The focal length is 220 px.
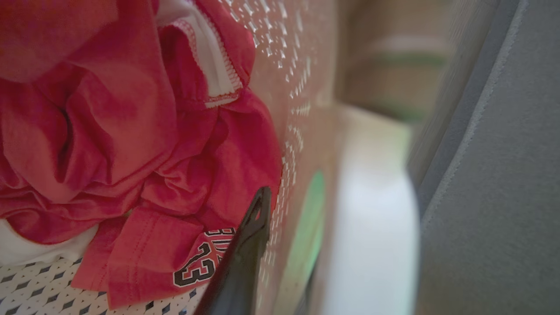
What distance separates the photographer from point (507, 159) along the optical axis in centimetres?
19.2

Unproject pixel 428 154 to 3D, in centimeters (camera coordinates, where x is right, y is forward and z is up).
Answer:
(21.9, 31.1, 0.3)

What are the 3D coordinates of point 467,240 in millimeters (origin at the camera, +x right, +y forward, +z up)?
(176, 194, -79)

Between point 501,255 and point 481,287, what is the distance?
0.099 ft

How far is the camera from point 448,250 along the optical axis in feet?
0.686

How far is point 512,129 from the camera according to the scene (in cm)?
19.8

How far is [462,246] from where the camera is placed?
0.196m

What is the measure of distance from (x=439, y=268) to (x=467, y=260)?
0.029m

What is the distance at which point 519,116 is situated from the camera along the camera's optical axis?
0.196m

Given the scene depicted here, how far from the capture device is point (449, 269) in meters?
0.198

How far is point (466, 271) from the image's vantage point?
182mm

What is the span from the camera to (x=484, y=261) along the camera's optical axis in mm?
172

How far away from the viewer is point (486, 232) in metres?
0.182

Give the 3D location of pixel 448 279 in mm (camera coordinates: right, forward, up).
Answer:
(158, 195, -115)

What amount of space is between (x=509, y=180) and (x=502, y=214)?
32 millimetres
